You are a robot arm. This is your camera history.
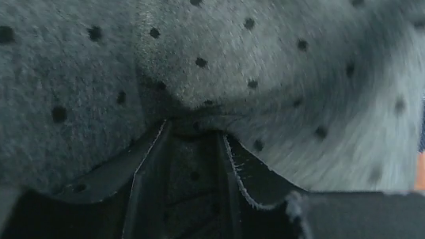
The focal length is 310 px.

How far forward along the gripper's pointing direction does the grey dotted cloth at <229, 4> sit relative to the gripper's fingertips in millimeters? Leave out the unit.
30
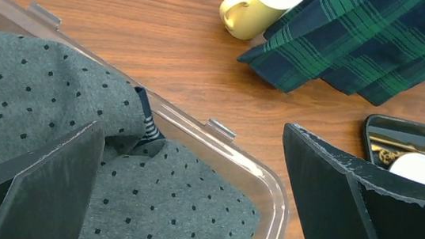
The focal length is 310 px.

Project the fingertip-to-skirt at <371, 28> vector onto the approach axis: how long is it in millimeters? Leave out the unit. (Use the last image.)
211
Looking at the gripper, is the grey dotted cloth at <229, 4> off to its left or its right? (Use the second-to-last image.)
right
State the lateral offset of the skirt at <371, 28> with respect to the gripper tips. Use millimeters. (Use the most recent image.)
206 to the right
